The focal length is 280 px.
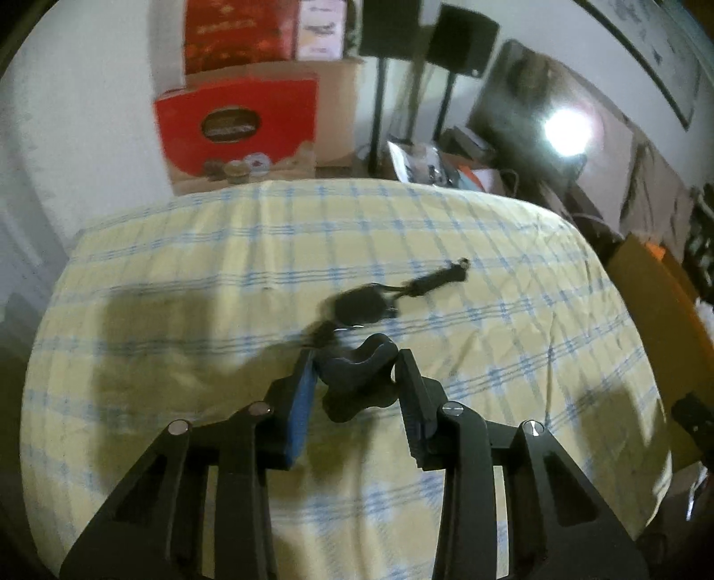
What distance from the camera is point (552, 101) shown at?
1.737 ft

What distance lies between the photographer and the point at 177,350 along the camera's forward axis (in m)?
0.13

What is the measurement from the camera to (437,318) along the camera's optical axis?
0.556 feet

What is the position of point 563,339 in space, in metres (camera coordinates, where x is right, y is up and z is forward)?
(0.164, -0.041, 0.169)

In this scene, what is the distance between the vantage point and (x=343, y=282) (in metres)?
0.18

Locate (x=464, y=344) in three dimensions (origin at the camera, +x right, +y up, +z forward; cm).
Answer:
(6.8, -3.6, 15.9)

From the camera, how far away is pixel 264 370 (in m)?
0.14

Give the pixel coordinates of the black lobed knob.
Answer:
[357, 384]

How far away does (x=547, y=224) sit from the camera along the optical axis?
0.27 meters

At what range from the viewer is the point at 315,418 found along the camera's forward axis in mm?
124

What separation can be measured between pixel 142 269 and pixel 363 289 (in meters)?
0.17

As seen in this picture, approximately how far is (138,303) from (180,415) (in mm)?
89

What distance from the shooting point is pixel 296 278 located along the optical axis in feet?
0.58

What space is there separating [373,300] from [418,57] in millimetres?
945

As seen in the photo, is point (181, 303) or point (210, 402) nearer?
point (210, 402)

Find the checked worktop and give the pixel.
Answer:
(223, 268)

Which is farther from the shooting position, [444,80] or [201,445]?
[444,80]

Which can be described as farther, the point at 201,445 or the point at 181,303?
the point at 181,303

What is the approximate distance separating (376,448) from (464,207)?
0.23m
